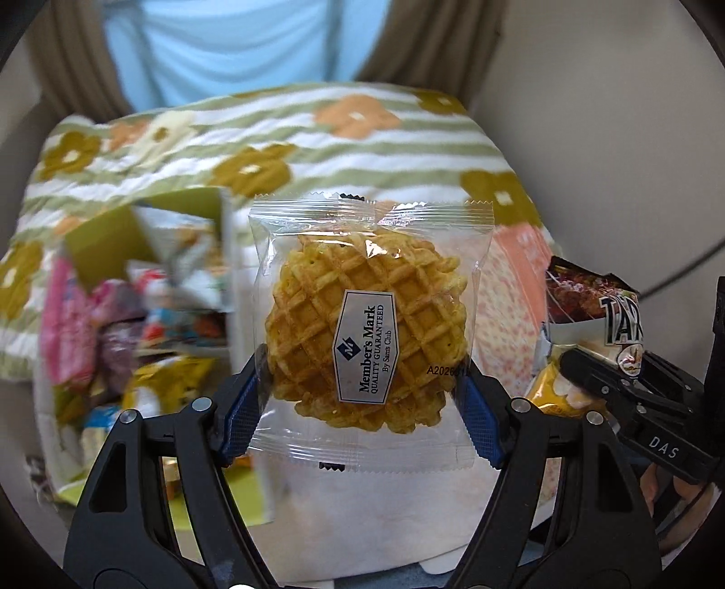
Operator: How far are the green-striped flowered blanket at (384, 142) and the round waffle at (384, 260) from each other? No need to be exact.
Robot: It comes to 832 mm.
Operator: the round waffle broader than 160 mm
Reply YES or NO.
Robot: NO
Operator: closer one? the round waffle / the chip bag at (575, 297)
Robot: Looks like the round waffle.
